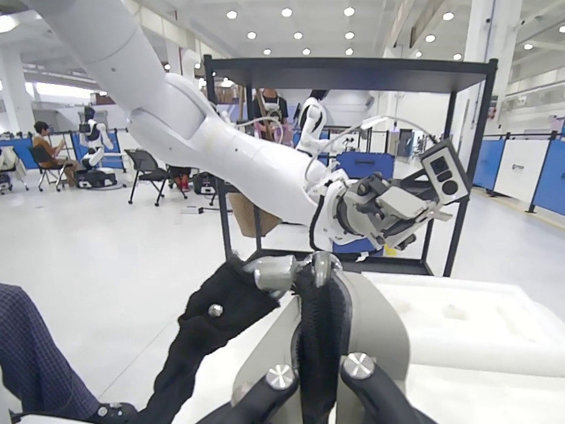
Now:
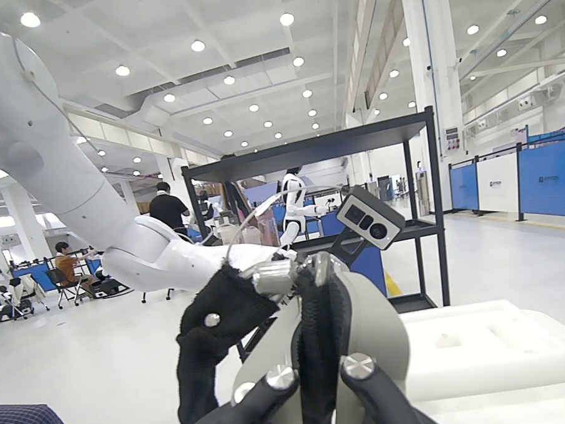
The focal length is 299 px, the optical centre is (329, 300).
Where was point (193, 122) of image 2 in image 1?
[216, 13]
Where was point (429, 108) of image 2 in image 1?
[493, 61]
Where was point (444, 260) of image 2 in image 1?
[458, 231]
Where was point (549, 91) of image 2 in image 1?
out of view
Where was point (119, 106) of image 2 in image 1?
out of view
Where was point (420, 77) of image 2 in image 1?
[476, 28]
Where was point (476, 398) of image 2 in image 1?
[471, 372]
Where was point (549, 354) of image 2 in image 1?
[552, 348]
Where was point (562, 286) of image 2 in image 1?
[552, 287]
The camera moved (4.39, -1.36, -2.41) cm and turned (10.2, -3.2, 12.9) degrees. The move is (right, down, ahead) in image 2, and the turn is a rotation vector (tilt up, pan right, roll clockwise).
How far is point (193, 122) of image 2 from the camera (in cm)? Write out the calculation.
Match in image 1: (216, 13)
Lens distortion: too large to triangulate
Depth by eye ~ 583.4 cm
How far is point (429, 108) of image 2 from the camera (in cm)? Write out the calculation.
Match in image 1: (493, 61)
Lens distortion: too large to triangulate
Depth by eye ~ 76.0 cm
